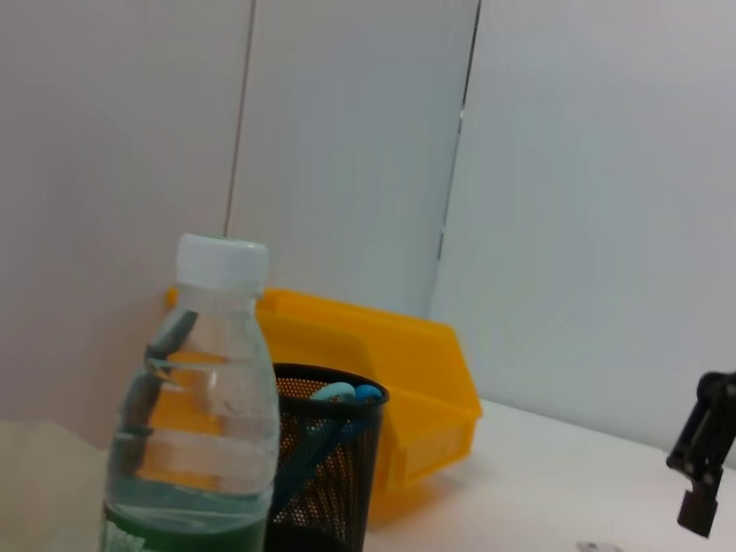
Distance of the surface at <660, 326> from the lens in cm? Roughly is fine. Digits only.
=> 79
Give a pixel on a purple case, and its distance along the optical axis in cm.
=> Not in this picture
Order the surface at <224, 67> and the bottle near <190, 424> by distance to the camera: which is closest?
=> bottle near <190, 424>
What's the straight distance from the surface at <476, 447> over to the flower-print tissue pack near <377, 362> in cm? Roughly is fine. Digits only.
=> No flower-print tissue pack in this image
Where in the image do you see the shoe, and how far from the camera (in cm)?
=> No shoe in this image
